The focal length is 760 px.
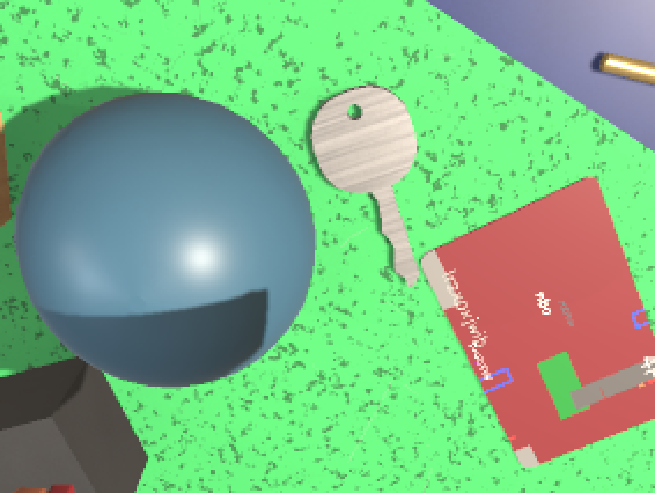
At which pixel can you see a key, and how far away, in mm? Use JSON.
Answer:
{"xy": [371, 156], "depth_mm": 210}

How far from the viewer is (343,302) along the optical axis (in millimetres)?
229

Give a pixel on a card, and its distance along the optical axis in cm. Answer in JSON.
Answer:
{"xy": [554, 322], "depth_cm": 22.8}

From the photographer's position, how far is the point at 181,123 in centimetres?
16.5

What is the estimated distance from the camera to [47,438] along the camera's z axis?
0.21 metres

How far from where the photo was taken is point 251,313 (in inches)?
6.48

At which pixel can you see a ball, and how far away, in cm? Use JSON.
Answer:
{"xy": [165, 239], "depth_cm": 15.4}

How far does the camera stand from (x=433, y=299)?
22.8cm

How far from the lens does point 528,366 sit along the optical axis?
0.23 metres

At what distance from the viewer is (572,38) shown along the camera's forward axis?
203mm
